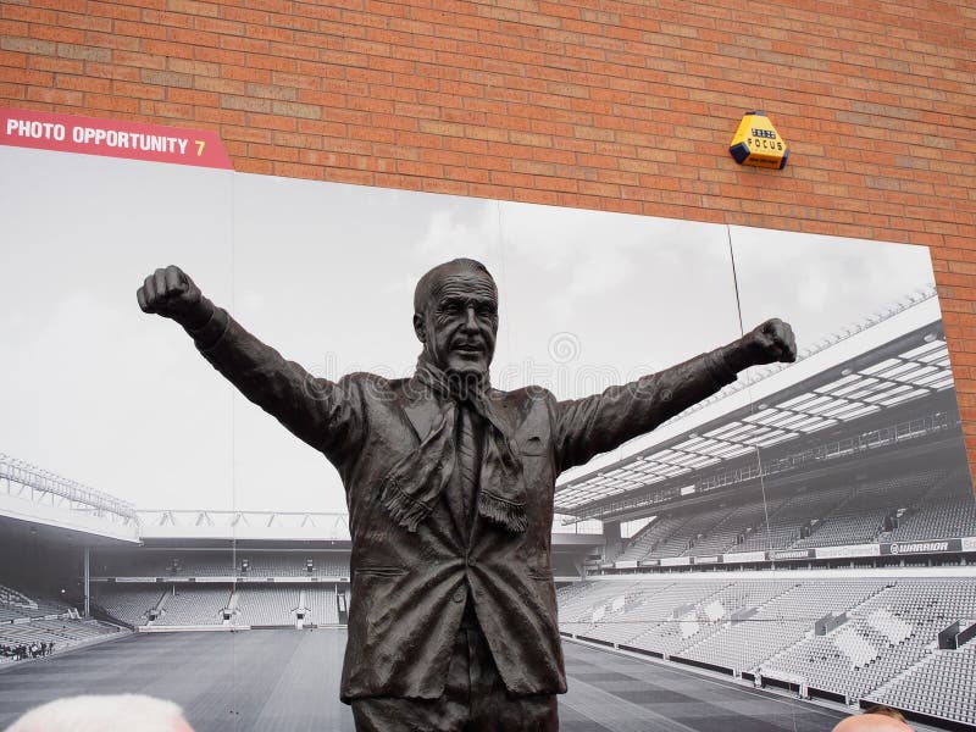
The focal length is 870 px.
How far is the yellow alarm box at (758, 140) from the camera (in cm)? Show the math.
Edge pixels: (728, 150), (788, 150)
True span ≈ 28.4 cm
Apparent span = 788 − 728 = 60 px
Depth = focal length × true span / apparent span = 870 × 28.4 / 60 = 411.8 cm
